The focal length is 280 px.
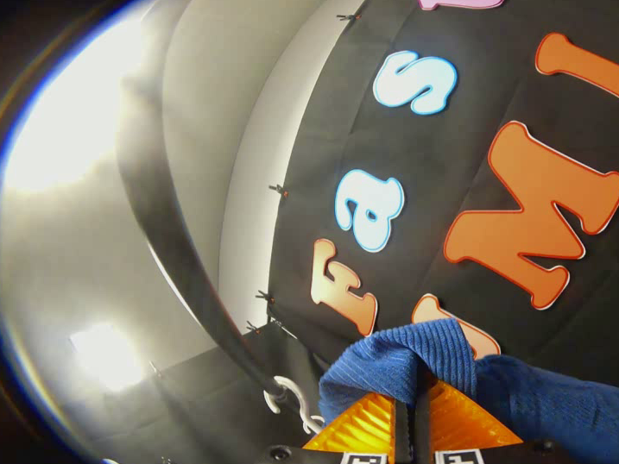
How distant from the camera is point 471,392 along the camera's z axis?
9.6 centimetres

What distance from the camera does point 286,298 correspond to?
1238 millimetres

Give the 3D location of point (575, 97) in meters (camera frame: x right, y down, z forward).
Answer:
(0.483, -0.344, 0.297)

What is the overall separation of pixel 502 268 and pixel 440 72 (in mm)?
584

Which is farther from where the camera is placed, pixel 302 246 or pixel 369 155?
pixel 302 246

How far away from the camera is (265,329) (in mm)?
1323

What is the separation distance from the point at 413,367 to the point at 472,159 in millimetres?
573

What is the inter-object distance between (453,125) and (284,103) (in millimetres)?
851

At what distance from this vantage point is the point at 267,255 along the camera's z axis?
1319 millimetres

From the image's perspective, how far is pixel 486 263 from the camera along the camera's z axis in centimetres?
51.7

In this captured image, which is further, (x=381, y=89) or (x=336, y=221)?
(x=336, y=221)

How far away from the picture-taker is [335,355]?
0.960 m

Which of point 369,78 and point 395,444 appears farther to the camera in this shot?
point 369,78

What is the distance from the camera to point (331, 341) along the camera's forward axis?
0.995m

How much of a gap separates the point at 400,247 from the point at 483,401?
634 mm

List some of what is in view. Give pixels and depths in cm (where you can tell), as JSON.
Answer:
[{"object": "hanger hook", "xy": [296, 390]}, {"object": "blue jacket", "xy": [575, 422], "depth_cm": 5.9}, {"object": "rail", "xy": [180, 222], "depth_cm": 10.6}]

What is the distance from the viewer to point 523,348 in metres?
0.463

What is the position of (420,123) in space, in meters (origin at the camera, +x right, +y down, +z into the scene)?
(0.256, -0.321, 0.616)
